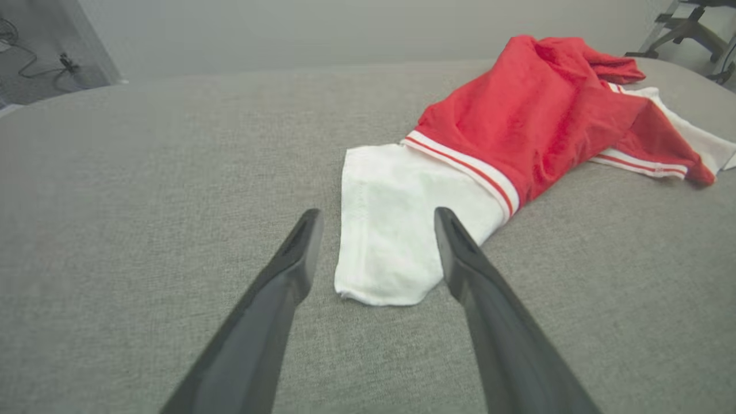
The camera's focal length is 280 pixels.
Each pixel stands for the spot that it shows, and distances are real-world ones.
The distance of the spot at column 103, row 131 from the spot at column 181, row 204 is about 13.0 cm.
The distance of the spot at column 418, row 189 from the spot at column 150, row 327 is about 17.1 cm.
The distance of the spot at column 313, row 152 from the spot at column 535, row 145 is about 16.8 cm.
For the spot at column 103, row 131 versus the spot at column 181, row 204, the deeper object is the spot at column 103, row 131.
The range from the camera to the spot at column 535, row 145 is 20.4 cm.
